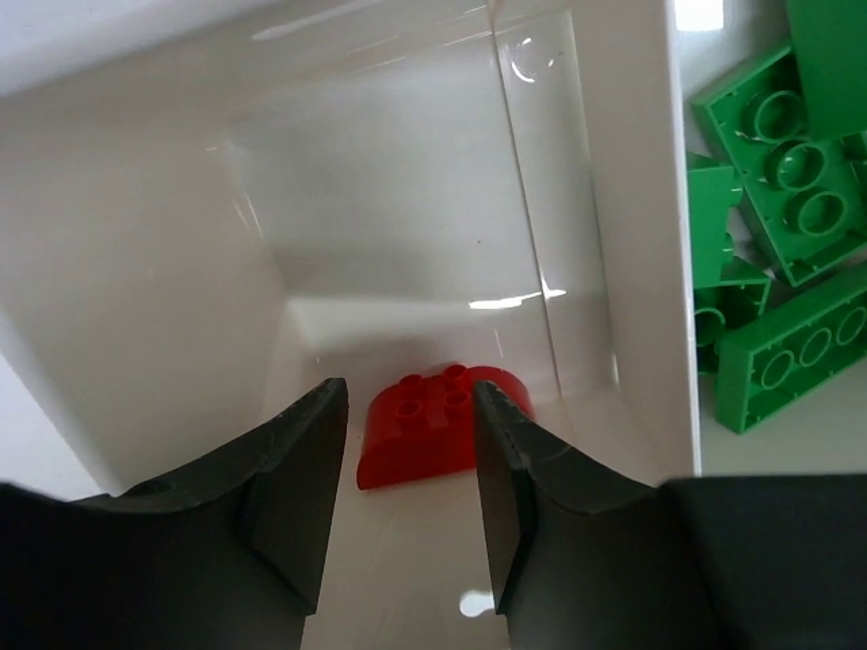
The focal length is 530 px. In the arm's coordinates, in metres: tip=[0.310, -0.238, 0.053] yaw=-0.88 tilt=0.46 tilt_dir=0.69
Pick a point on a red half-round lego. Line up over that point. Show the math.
Red half-round lego: pixel (420, 419)
Where the gripper would land: (419, 331)
Offset right in the picture ≈ 0.001 m
Offset up in the picture ≈ -0.019 m
Picture right, in the arm's axes = (cos(yaw), sin(yaw)) = (cos(-0.88), sin(-0.88)) = (0.637, -0.771)
Picture up, in the arm's axes = (-sin(yaw), cos(yaw)) = (0.771, 0.637)
Move = offset right × picture right + offset up × picture up = 0.001 × (0.637, -0.771) + (-0.019) × (0.771, 0.637) = (-0.014, -0.013) m
Goal = tip + move = (0.310, -0.238) + (-0.014, -0.013) = (0.296, -0.251) m
Distance to move = √((-0.014)² + (-0.013)²) = 0.019 m
Lined up before the move (within 0.02 m)? 0.019 < 0.02, so yes
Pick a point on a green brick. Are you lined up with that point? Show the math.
Green brick: pixel (775, 359)
Where the gripper would land: (419, 331)
Offset right in the picture ≈ 0.105 m
Offset up in the picture ≈ 0.006 m (measured parallel to the ground, though from here the point appears below the landing spot)
Picture right, in the arm's axes = (cos(yaw), sin(yaw)) = (cos(-0.88), sin(-0.88)) = (0.637, -0.771)
Picture up, in the arm's axes = (-sin(yaw), cos(yaw)) = (0.771, 0.637)
Move = offset right × picture right + offset up × picture up = 0.105 × (0.637, -0.771) + 0.006 × (0.771, 0.637) = (0.072, -0.077) m
Goal = tip + move = (0.310, -0.238) + (0.072, -0.077) = (0.382, -0.315) m
Distance to move = √(0.072² + (-0.077)²) = 0.105 m
Lined up (within 0.02 m)? 0.105 ≥ 0.02, so no
